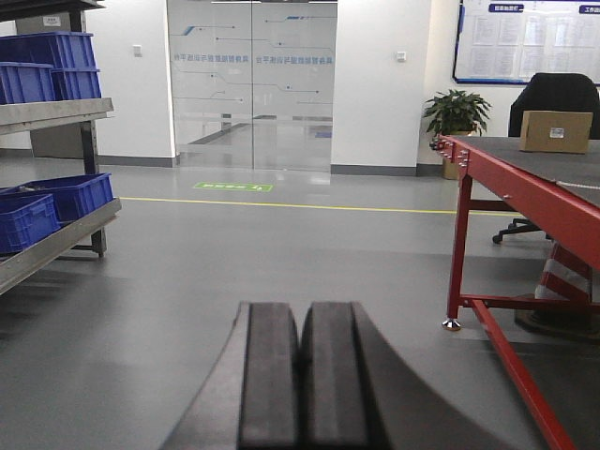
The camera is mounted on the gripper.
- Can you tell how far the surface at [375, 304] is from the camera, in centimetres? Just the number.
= 213.9
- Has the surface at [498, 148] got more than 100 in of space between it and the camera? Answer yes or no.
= No.
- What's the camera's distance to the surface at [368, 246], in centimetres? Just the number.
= 289.4
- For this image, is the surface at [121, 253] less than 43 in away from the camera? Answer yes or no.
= No.
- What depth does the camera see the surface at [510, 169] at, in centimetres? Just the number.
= 141.0
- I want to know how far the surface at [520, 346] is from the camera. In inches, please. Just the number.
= 71.9
